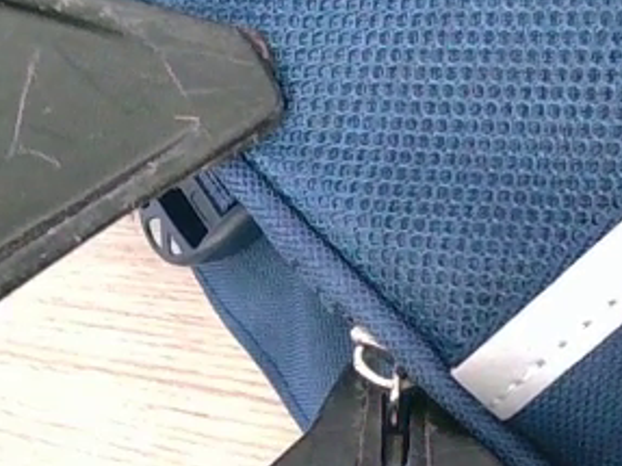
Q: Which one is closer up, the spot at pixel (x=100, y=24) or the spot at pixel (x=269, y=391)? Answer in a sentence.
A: In the depth comparison of the spot at pixel (x=100, y=24) and the spot at pixel (x=269, y=391), the closer one is the spot at pixel (x=100, y=24).
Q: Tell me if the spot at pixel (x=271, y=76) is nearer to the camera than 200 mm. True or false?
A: True.
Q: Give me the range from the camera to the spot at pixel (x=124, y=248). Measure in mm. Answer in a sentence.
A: As far as I can tell, the spot at pixel (x=124, y=248) is 268 mm from the camera.
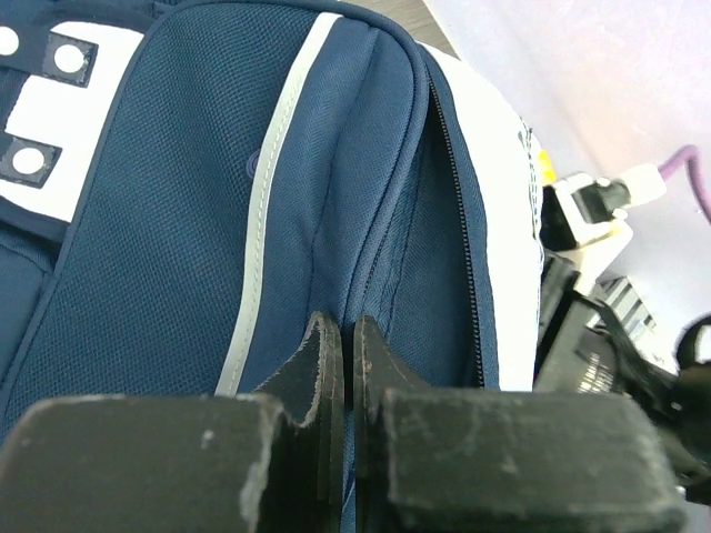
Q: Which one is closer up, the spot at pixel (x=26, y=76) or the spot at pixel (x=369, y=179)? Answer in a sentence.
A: In the depth comparison of the spot at pixel (x=26, y=76) and the spot at pixel (x=369, y=179), the closer one is the spot at pixel (x=369, y=179).
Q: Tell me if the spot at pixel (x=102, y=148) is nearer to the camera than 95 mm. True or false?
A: False.
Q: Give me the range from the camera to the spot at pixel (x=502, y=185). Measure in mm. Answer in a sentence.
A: As far as I can tell, the spot at pixel (x=502, y=185) is 156 mm from the camera.
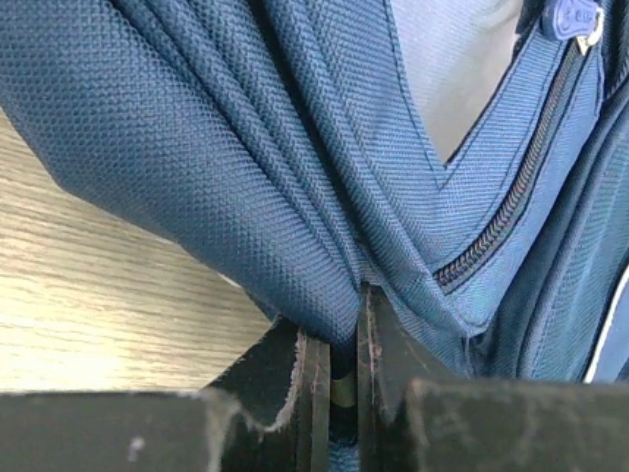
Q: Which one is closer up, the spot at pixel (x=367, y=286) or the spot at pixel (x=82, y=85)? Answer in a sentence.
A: In the depth comparison of the spot at pixel (x=367, y=286) and the spot at pixel (x=82, y=85), the closer one is the spot at pixel (x=82, y=85).
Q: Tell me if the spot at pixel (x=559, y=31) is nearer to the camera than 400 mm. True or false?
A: True.
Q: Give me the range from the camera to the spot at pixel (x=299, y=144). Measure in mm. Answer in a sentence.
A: As far as I can tell, the spot at pixel (x=299, y=144) is 106 mm from the camera.
